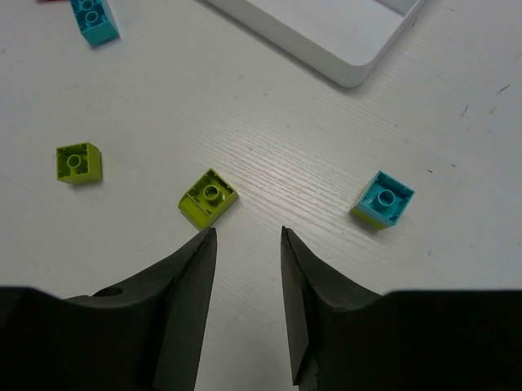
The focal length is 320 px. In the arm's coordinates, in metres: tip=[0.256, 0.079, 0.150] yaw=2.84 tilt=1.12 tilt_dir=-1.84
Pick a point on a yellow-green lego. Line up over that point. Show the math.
Yellow-green lego: at (210, 195)
Going straight down, the gripper lands at: (264, 255)
Gap right in the image ≈ -0.048 m
Gap up in the image ≈ 0.052 m
Image right, in the arm's axes = (cos(yaw), sin(yaw)) = (cos(2.84), sin(2.84)) = (-0.955, 0.297)
Image up, in the arm's axes = (-sin(yaw), cos(yaw)) = (-0.297, -0.955)
Move = gap right × image right + gap up × image up = -0.048 × (-0.955, 0.297) + 0.052 × (-0.297, -0.955) = (0.030, -0.064) m
Target = tip + move = (0.256, 0.079) + (0.030, -0.064) = (0.286, 0.015) m
Length of the move = √(0.030² + (-0.064)²) = 0.071 m
Already lined up (within 0.02 m)? 0.071 ≥ 0.02, so no
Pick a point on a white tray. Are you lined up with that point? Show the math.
White tray: at (341, 37)
Going straight down, the gripper lands at: (264, 255)
Gap right in the image ≈ 0.077 m
Gap up in the image ≈ 0.216 m
Image right, in the arm's axes = (cos(yaw), sin(yaw)) = (cos(2.84), sin(2.84)) = (-0.955, 0.297)
Image up, in the arm's axes = (-sin(yaw), cos(yaw)) = (-0.297, -0.955)
Move = gap right × image right + gap up × image up = 0.077 × (-0.955, 0.297) + 0.216 × (-0.297, -0.955) = (-0.138, -0.183) m
Target = tip + move = (0.256, 0.079) + (-0.138, -0.183) = (0.118, -0.104) m
Length of the move = √((-0.138)² + (-0.183)²) = 0.229 m
Lined up (within 0.02 m)? 0.229 ≥ 0.02, so no
